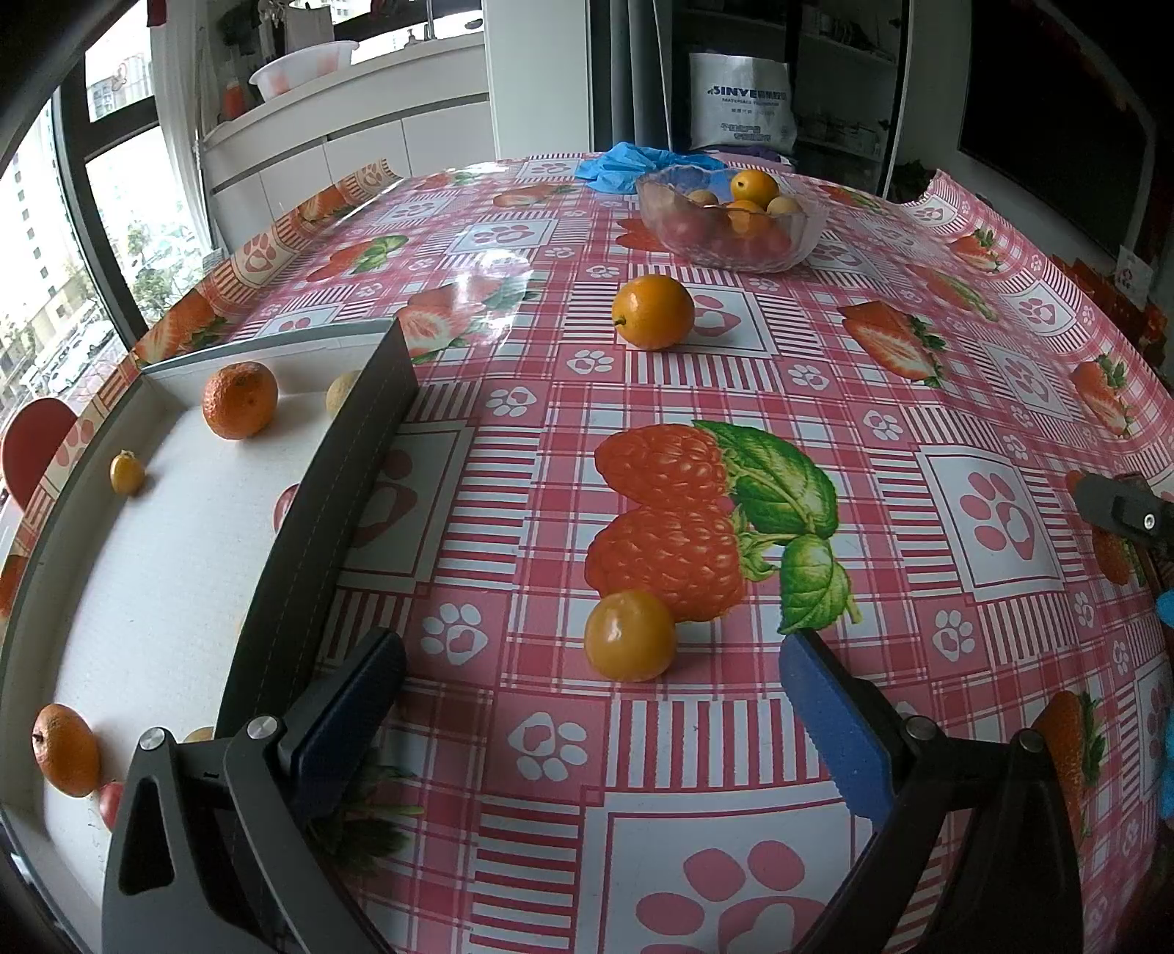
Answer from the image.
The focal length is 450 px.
Pulled directly away from the camera, would the larger orange at (654, 306) lead the way ahead of the small round yellow-orange fruit at (629, 637)?
a: no
b: yes

b

A laser rangefinder at the camera fires one pulse that strikes both the small round yellow-orange fruit at (629, 637) and the larger orange at (654, 306). Does the reflection off the small round yellow-orange fruit at (629, 637) come back earlier?
a: no
b: yes

b

If y counts upward from the bottom of the image, does min(y of the small round yellow-orange fruit at (629, 637), y of the larger orange at (654, 306)) equal the y of the small round yellow-orange fruit at (629, 637)?
a: no
b: yes

b

Picture a shutter sliding down over the image from the top. Which gets covered first: the small round yellow-orange fruit at (629, 637) or the larger orange at (654, 306)?
a: the larger orange
b: the small round yellow-orange fruit

a

